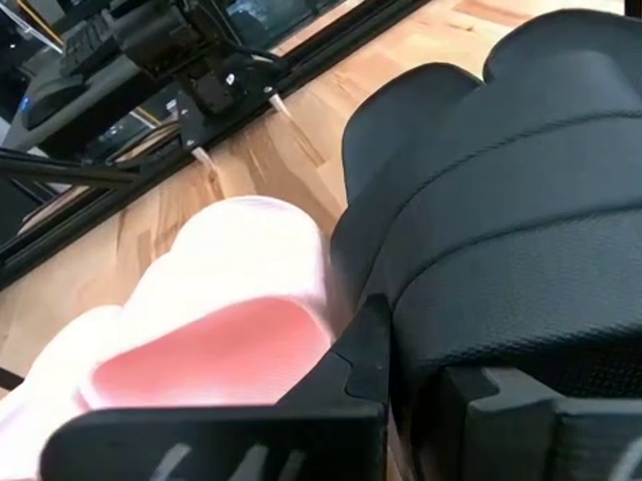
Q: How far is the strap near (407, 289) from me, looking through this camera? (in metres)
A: ~0.087 m
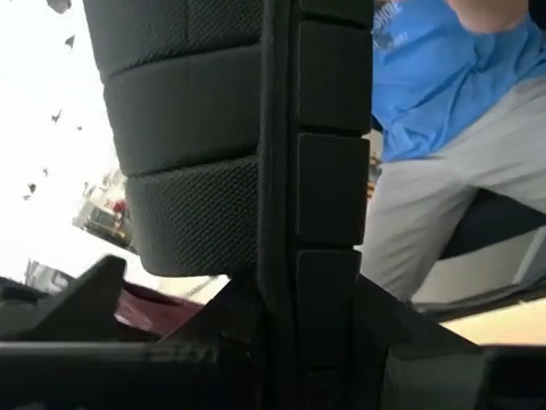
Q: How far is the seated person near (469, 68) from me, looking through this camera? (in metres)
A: ~0.893 m
